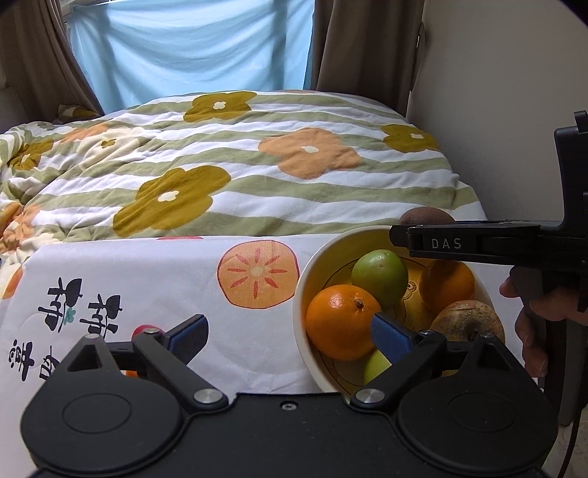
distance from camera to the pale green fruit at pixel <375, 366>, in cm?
18 centimetres from the camera.
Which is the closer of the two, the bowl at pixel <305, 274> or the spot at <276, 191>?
Should be the bowl at pixel <305, 274>.
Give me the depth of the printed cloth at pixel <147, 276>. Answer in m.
About 0.26 metres.
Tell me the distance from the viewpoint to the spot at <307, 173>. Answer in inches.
The camera is 27 inches from the spot at <307, 173>.
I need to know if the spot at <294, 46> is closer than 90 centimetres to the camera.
no
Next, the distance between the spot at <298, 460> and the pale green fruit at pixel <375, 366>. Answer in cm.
15 centimetres
